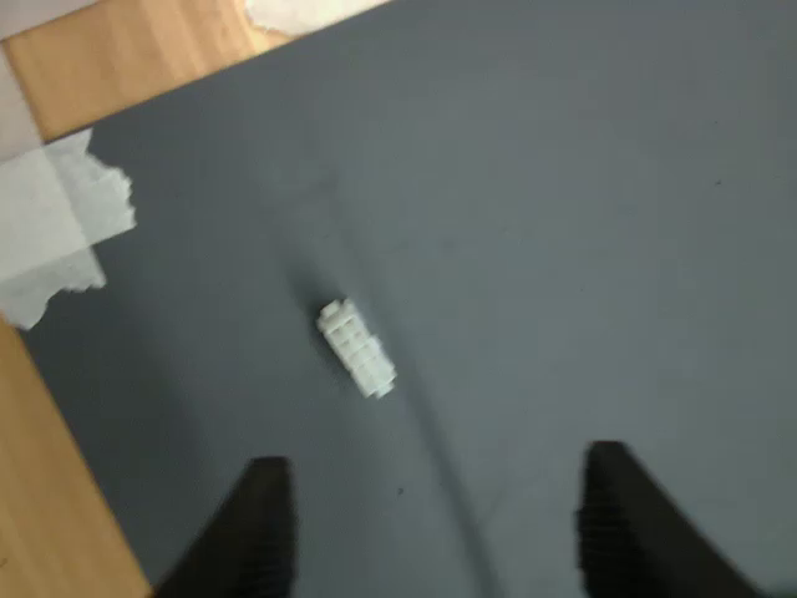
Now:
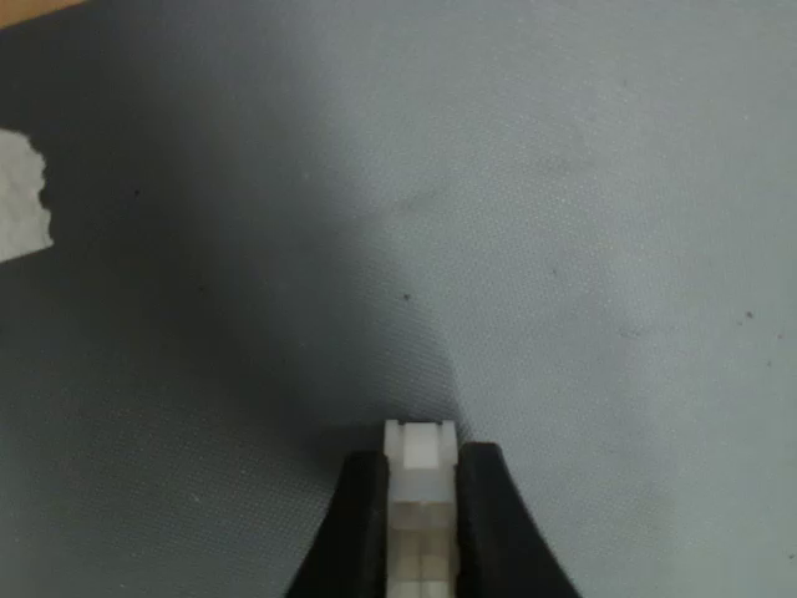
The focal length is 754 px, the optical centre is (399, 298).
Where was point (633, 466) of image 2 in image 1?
[471, 337]
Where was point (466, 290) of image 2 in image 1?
[371, 247]
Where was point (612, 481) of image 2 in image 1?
[461, 347]
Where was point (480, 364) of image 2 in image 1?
[383, 286]
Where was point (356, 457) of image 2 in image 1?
on the gripper
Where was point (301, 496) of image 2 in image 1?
[293, 372]
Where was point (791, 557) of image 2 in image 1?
[566, 383]
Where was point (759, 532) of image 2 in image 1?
[545, 369]
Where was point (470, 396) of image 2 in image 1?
[380, 305]
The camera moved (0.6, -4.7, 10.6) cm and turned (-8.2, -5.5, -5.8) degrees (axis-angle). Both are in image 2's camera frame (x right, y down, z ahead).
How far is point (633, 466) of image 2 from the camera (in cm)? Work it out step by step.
In image 1: (471, 337)
Lens distortion: small
With the camera's turn undone = (471, 337) rotated by (8.2, 5.5, 5.8) degrees = (546, 240)
Disparity in y = 240 - 466 = -226 px
Pixels from centre = 240 - 298 = -58 px
Depth = (focal length · move down - pixels from centre · move ahead) / disparity = (754 · (-4.7) - (-58) · 10.6) / (-226) = (-3543.8 - (-614.8)) / (-226) = -2929 / (-226) = 13.0 cm
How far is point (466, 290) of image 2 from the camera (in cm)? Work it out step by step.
In image 1: (371, 247)
Lens distortion: small
With the camera's turn undone = (371, 247) rotated by (8.2, 5.5, 5.8) degrees = (455, 138)
Disparity in y = 138 - 290 = -152 px
Pixels from centre = 138 - 298 = -160 px
Depth = (focal length · move down - pixels from centre · move ahead) / disparity = (754 · (-4.7) - (-160) · 10.6) / (-152) = (-3543.8 - (-1696)) / (-152) = -1847.8 / (-152) = 12.2 cm
